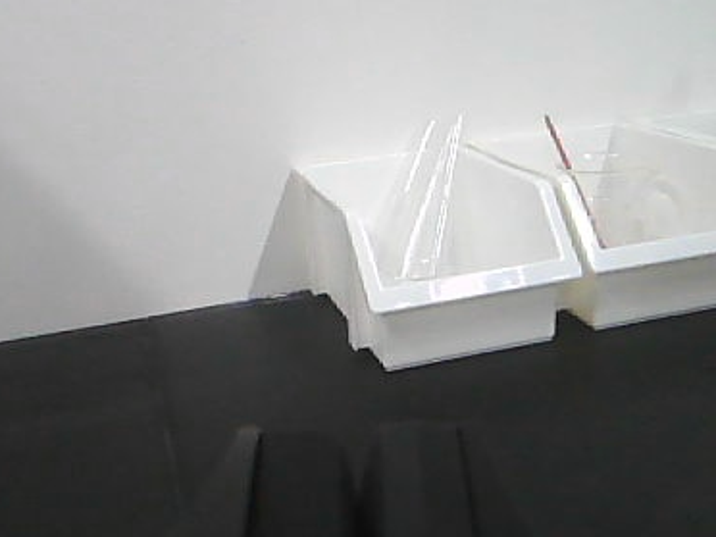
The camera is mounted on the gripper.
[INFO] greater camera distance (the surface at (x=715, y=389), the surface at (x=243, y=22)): surface at (x=243, y=22)
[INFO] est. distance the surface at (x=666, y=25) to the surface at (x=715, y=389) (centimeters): 41
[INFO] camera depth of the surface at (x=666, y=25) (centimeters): 87
